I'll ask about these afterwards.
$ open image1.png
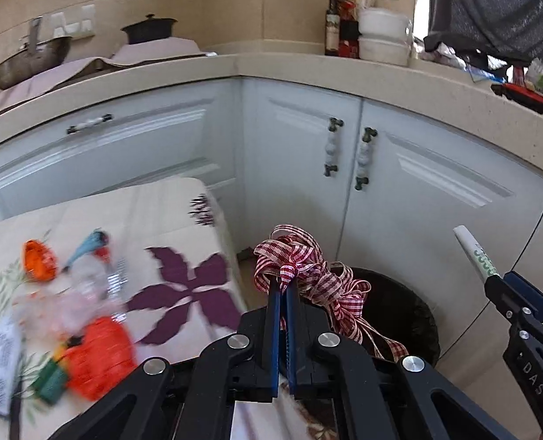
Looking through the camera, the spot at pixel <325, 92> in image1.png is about 46.5 centimetres away.
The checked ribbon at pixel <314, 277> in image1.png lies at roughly 12.3 centimetres from the camera.
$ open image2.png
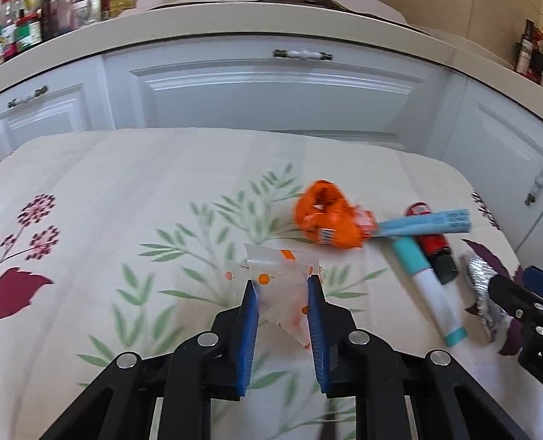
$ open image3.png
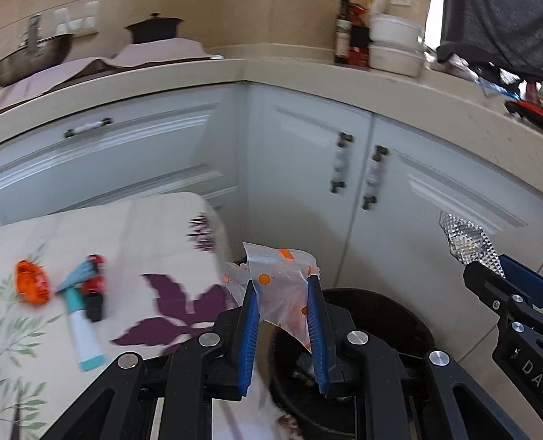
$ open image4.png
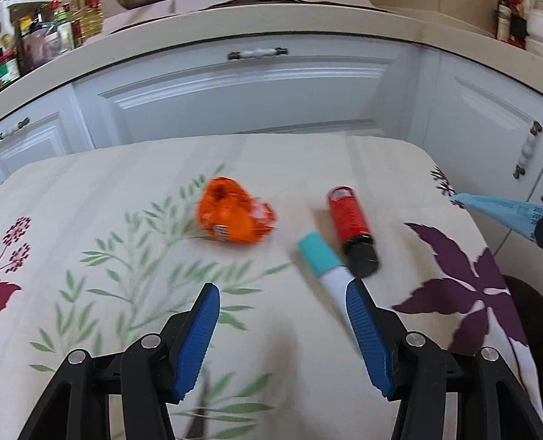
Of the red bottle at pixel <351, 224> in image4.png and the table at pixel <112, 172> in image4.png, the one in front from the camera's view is the red bottle.
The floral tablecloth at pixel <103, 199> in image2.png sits 22.4 centimetres from the camera.
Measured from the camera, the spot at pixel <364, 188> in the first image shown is 48.2 centimetres away.
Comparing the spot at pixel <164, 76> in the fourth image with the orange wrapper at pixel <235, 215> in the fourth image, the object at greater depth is the spot at pixel <164, 76> in the fourth image.
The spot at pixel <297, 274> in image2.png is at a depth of 12.1 centimetres.
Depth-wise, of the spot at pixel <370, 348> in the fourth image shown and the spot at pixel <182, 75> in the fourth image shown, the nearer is the spot at pixel <370, 348> in the fourth image shown.
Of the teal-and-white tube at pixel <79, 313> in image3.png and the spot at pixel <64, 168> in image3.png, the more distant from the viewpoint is the spot at pixel <64, 168> in image3.png.
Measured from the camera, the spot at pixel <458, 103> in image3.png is 24.4 centimetres away.
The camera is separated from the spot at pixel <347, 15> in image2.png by 39.4 centimetres.
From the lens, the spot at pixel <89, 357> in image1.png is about 11.8 centimetres away.
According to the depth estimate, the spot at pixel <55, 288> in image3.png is 21.7 centimetres from the camera.
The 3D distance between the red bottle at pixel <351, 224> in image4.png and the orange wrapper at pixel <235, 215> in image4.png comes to 7.8 centimetres.
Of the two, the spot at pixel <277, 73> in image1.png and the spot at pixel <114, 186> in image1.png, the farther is the spot at pixel <114, 186> in image1.png.
